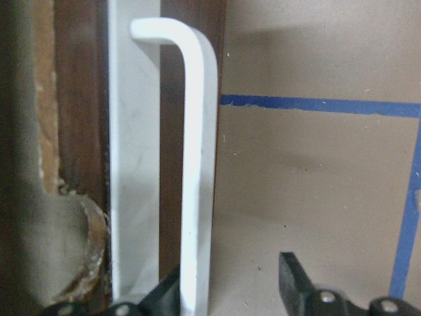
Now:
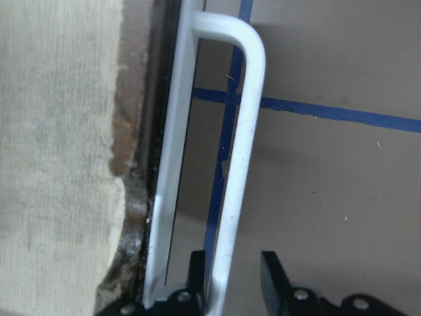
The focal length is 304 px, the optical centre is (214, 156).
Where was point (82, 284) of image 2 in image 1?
out of view
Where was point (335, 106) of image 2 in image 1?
out of view
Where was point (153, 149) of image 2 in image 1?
moved
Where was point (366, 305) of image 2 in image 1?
on the gripper
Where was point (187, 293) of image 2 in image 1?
on the gripper
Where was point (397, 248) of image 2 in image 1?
out of view
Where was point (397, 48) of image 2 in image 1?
out of view
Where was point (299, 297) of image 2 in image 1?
on the gripper
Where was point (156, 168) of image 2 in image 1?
moved
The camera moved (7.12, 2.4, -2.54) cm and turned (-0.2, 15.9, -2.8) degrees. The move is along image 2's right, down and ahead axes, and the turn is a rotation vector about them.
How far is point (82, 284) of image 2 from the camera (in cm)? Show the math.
In image 1: out of view, so can't triangulate
Depth ≈ 18.8 cm
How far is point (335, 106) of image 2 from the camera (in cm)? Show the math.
In image 1: out of view, so can't triangulate
Depth ≈ 24.3 cm
